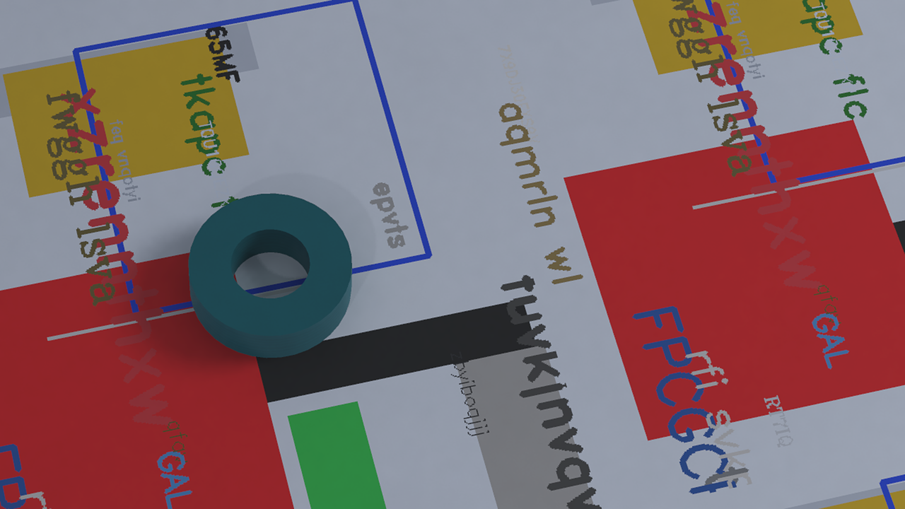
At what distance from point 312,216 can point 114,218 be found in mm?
84

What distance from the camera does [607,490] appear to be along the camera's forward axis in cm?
113.0

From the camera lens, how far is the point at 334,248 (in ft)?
3.79

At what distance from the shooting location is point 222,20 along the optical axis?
123.1cm

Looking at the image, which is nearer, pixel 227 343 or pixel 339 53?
pixel 227 343

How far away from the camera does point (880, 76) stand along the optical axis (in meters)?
1.23

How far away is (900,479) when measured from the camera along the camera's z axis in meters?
1.14

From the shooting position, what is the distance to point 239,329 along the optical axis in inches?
44.73

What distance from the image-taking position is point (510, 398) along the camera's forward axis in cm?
114.8

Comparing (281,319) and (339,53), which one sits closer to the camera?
(281,319)

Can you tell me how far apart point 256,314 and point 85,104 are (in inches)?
5.31

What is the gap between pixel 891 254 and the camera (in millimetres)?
1189

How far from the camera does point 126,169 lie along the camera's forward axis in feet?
3.91

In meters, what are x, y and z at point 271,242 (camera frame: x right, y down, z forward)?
(-0.074, -0.005, 1.168)

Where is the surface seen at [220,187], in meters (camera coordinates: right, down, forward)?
(-0.097, -0.028, 1.190)

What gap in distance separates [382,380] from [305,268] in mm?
60

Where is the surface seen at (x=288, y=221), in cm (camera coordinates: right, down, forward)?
(-6.7, -1.3, 116.2)

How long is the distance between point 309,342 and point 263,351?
0.062 feet

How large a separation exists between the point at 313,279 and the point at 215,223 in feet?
0.16
